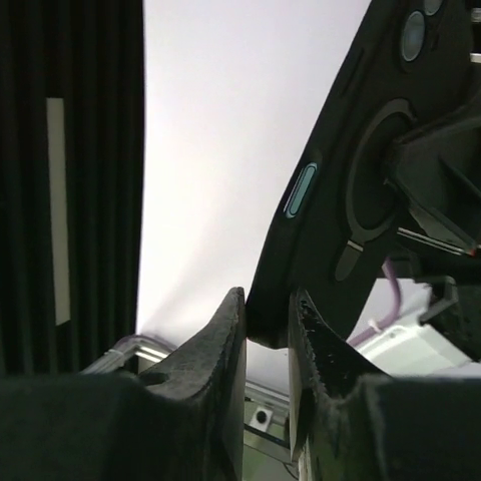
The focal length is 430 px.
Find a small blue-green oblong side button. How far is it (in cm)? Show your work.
Location: (306, 175)
Endpoints: (287, 217), (312, 164)
Apparent span = sqrt((312 - 287)^2 + (217 - 164)^2) = 59 px
Physical span ≈ 2.0 cm
Distance = focal length * physical span / apparent span = 430 * 2.0 / 59 = 14.6 cm
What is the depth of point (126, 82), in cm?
237.1
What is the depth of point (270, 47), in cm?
70.6
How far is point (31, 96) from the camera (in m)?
1.809
